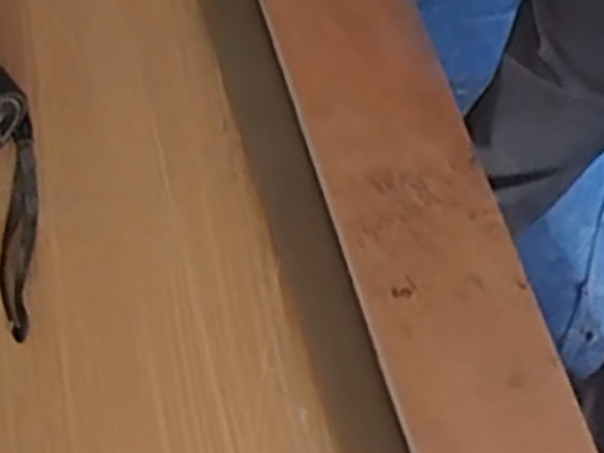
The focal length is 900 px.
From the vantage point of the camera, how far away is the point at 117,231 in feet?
1.350

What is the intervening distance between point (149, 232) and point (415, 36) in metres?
0.157

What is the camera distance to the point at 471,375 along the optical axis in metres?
0.394

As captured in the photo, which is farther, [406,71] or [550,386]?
[406,71]

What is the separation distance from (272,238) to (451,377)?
98 mm

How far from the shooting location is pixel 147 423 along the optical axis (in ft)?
1.265

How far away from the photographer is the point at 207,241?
16.49 inches

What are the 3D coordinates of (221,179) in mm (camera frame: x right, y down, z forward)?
(-38, -22, 429)

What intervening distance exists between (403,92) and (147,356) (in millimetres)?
169

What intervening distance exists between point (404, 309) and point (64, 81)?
0.192 m

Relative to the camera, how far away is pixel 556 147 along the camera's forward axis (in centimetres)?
85.6

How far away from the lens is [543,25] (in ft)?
2.395

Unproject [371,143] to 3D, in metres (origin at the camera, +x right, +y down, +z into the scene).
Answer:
(0.030, -0.037, 0.421)

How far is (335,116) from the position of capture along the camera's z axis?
0.420 metres

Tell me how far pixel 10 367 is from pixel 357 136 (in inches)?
7.34

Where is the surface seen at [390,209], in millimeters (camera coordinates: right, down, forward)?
(38, -8, 413)

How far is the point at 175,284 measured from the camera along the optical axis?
0.408 meters

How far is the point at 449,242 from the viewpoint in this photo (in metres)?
0.414

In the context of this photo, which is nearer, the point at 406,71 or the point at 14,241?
the point at 14,241

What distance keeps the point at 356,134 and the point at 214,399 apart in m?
0.135
